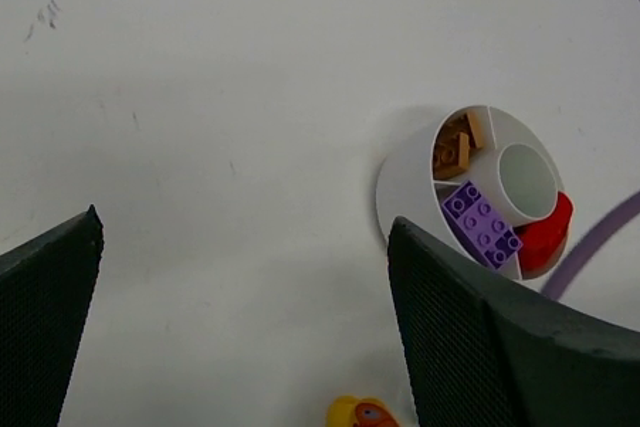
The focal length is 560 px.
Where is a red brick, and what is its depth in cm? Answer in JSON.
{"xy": [545, 237], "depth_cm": 42.3}
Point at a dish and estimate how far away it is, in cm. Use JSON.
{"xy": [400, 189], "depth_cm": 45.2}
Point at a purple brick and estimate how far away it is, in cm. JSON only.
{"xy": [481, 226], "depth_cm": 40.7}
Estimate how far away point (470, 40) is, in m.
0.64
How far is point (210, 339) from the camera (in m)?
0.40
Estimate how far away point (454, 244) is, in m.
0.41
